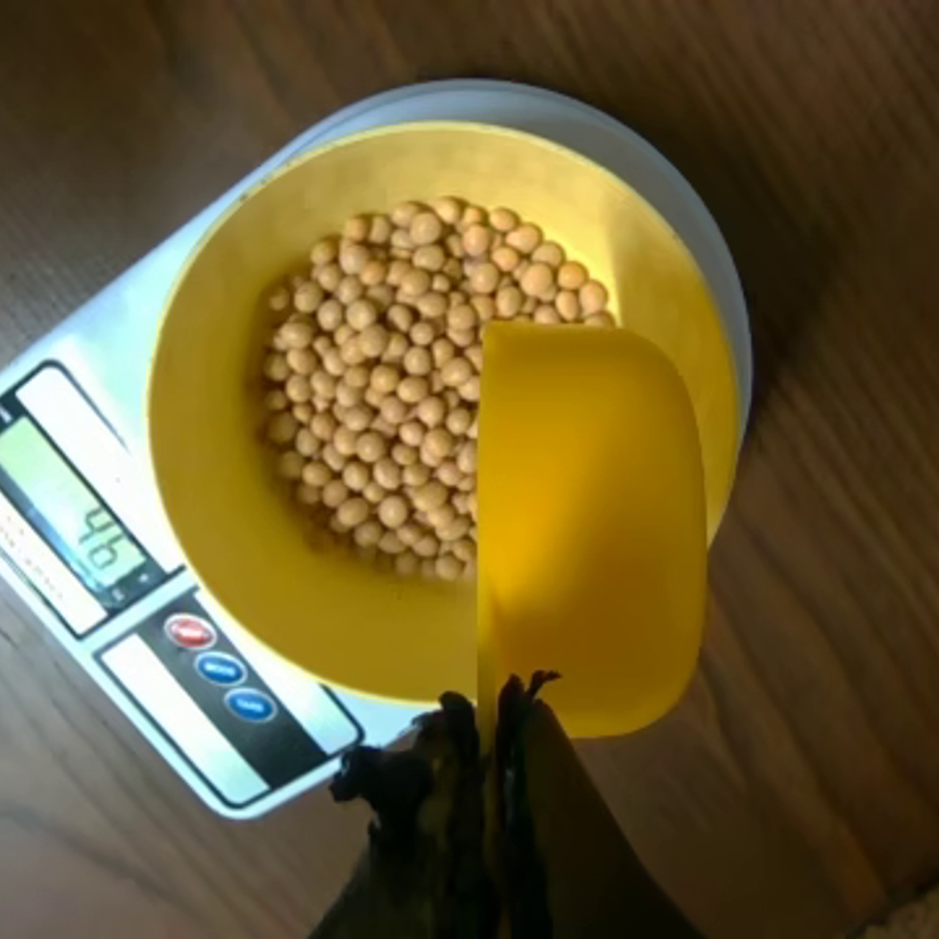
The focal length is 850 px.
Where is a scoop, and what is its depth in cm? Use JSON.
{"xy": [588, 483], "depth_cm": 12.0}
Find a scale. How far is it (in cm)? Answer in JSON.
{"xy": [32, 468], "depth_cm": 23.6}
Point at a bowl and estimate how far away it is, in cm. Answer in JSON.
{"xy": [374, 627], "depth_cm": 20.0}
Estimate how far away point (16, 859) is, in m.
0.29
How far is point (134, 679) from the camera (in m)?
0.26
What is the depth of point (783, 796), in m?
0.29
